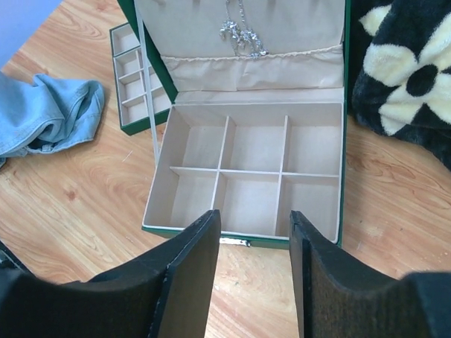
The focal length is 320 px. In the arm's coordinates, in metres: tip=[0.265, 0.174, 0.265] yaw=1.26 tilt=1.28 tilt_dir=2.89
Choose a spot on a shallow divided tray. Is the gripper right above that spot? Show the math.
Shallow divided tray: at (249, 164)
Spot straight below the gripper: (301, 277)
Offset right in the image: about -0.062 m
Offset up in the image: about 0.146 m
Image right, in the arm's axes = (cos(yaw), sin(yaw)) = (cos(1.26), sin(1.26)) = (0.306, 0.952)
Image up, in the arm's axes = (-sin(yaw), cos(yaw)) = (-0.952, 0.306)
Move = offset right * image right + offset up * image up = -0.062 * (0.306, 0.952) + 0.146 * (-0.952, 0.306) = (-0.158, -0.014) m
Goal = tip + move = (0.265, 0.174) + (-0.158, -0.014) = (0.107, 0.160) m
Distance to move = sqrt((-0.158)^2 + (-0.014)^2) = 0.159 m
Lined up (within 0.02 m)? 0.159 >= 0.02, so no
